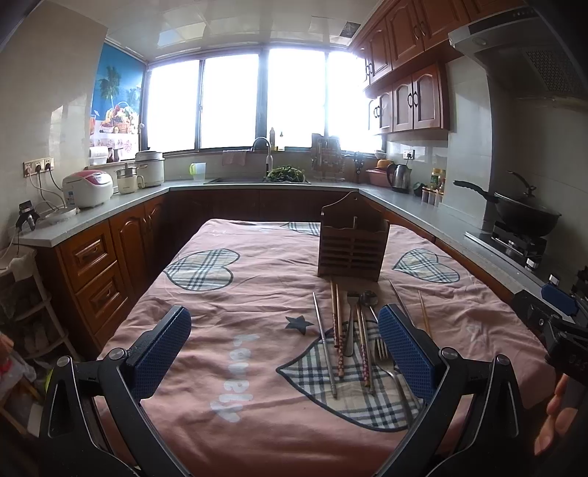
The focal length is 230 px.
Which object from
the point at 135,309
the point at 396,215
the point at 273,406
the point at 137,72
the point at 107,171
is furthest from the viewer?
the point at 137,72

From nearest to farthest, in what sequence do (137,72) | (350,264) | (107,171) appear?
(350,264) → (107,171) → (137,72)

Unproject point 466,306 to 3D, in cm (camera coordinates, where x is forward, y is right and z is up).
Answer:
(33.4, 37.1, -13.3)

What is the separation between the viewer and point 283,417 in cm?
18.7

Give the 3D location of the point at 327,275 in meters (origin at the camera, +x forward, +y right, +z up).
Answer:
(0.495, 0.098, -0.077)

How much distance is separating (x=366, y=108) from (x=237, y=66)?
140.7cm

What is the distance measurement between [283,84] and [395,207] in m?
1.805

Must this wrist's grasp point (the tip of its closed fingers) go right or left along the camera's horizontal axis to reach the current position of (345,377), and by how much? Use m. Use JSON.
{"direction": "right", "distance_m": 0.080}

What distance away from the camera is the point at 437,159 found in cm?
128.7

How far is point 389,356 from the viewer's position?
0.890ft

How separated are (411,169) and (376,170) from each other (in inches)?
14.92

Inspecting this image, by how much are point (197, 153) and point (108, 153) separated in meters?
0.894

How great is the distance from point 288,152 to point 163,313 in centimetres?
192.9

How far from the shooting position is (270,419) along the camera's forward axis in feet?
0.602

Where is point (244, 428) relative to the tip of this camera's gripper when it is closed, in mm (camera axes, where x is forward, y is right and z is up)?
(40, -39, -157)

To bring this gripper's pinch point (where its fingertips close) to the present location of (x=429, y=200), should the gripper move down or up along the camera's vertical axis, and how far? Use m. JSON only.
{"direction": "up", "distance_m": 0.288}

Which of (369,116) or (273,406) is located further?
(369,116)

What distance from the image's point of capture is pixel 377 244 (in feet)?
1.467

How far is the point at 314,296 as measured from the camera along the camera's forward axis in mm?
418

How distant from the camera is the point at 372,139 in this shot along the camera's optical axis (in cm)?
209.5

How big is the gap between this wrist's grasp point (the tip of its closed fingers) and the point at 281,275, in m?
0.364

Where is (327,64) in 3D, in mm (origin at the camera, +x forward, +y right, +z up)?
(1836, 476, 1868)

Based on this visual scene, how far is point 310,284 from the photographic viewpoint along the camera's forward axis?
461 millimetres

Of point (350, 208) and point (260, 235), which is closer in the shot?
point (350, 208)

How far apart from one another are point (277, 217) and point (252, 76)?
62.51 inches

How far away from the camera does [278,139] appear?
199.4 cm

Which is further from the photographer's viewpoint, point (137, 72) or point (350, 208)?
point (137, 72)
